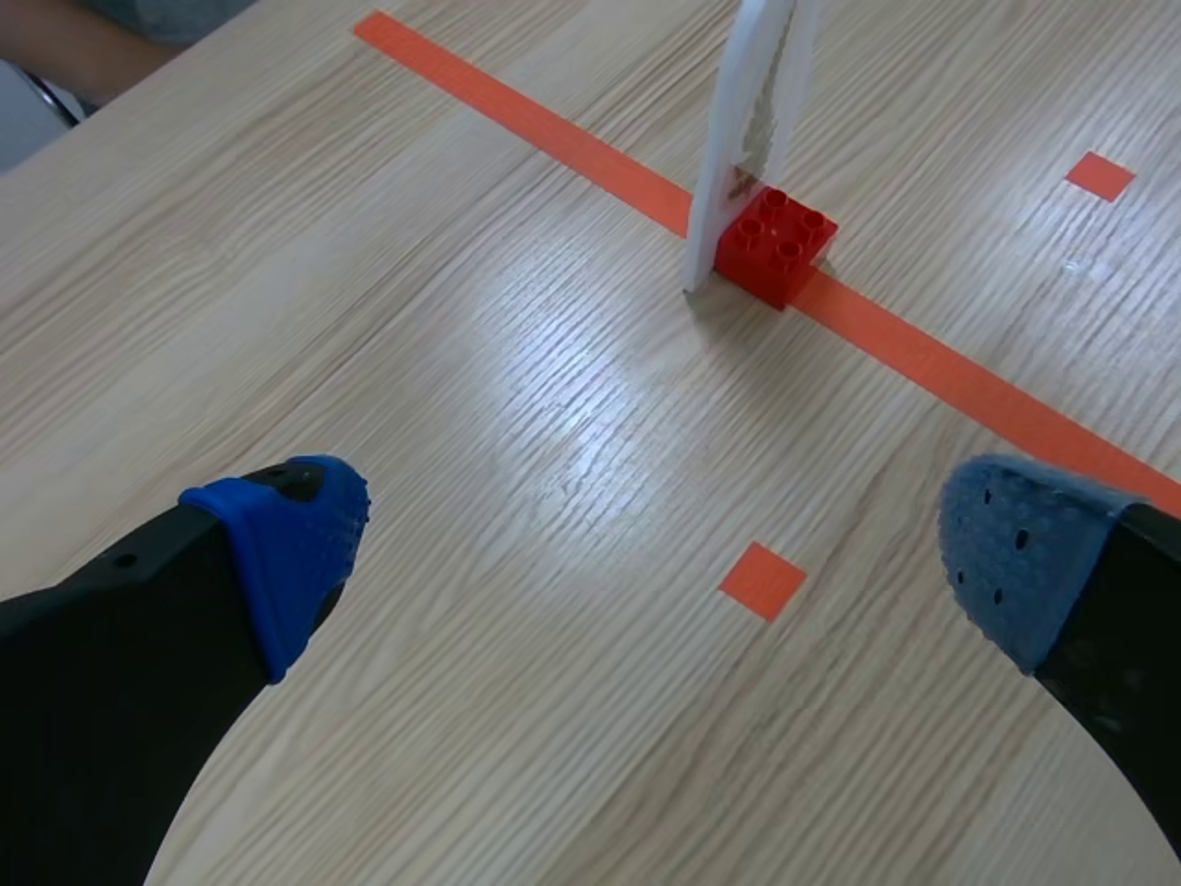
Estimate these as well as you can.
Width across the tape square at pixel x=761, y=578, please. Answer in centimetres. Leave out the unit.
2.0
Give the depth of the tape square at pixel x=761, y=578 relative to the camera. Answer in centimetres. Leave out the unit.
22.7
